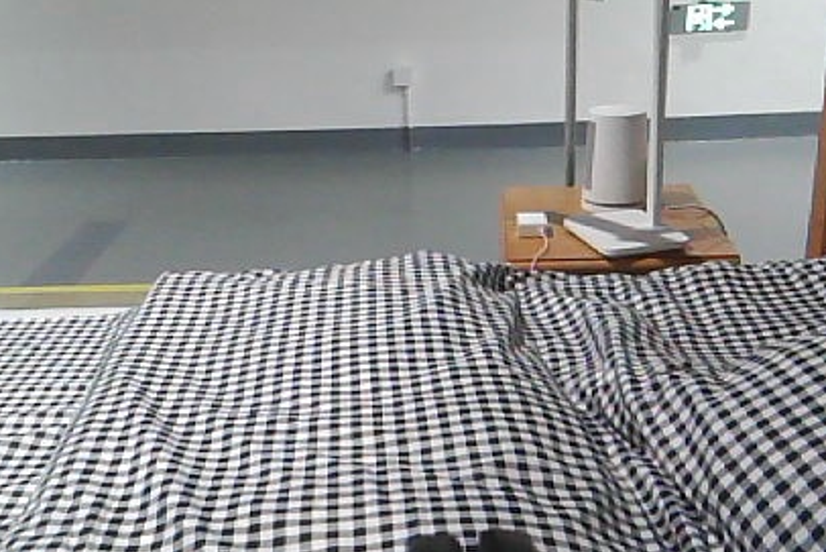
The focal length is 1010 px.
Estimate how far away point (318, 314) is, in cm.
126.6
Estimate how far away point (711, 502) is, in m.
0.863
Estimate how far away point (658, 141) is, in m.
1.751
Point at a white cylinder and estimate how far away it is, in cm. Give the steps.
Position in the image: (617, 129)
Edges: (614, 205), (619, 105)
Size in pixels = √((619 - 614)² + (205 - 105)²) = 100 px
Physical size ≈ 18.7 cm
Distance from the camera = focal length · physical size / size in pixels = 1010 · 18.7 / 100 = 188.9 cm
